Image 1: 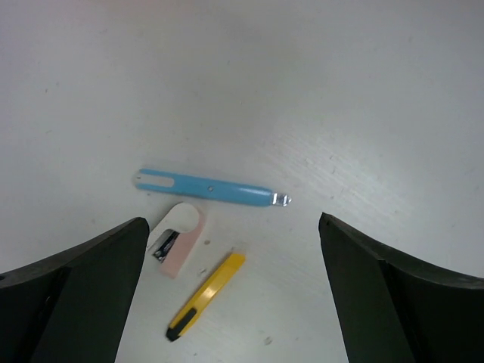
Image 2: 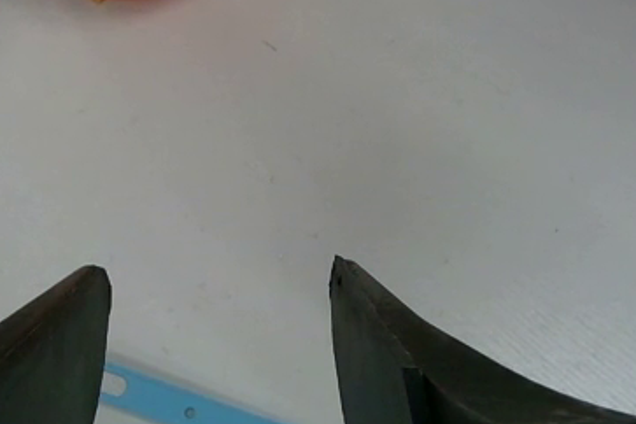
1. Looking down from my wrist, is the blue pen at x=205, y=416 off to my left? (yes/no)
yes
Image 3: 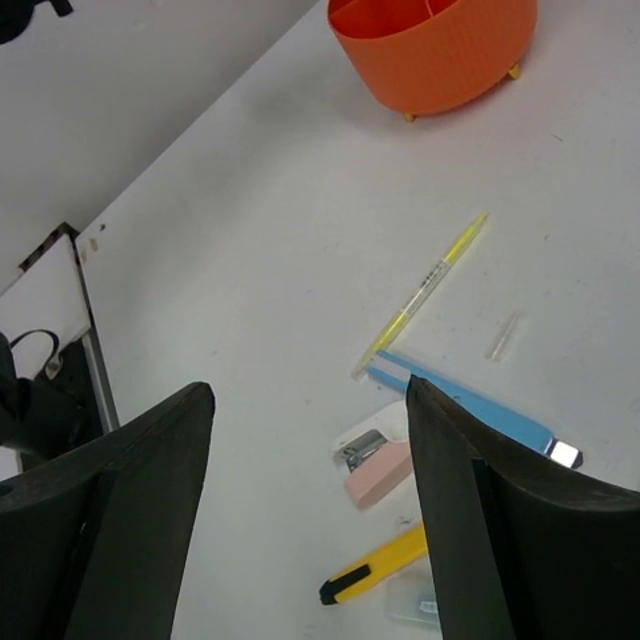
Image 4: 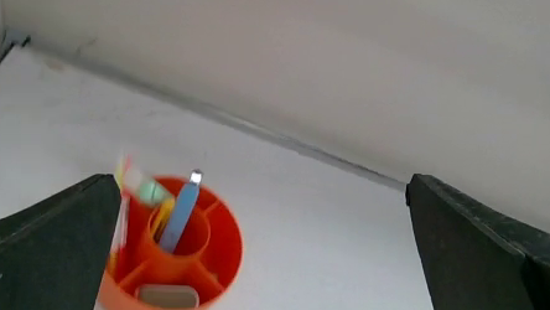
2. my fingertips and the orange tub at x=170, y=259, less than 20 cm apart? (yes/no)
no
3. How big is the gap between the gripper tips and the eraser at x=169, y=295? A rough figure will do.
38 cm
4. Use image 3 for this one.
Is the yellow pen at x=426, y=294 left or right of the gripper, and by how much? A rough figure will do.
right by 7 cm
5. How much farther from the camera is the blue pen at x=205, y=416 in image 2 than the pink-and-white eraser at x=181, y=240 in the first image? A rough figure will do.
6 cm
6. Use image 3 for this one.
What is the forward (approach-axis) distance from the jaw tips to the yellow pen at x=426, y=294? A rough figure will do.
17 cm
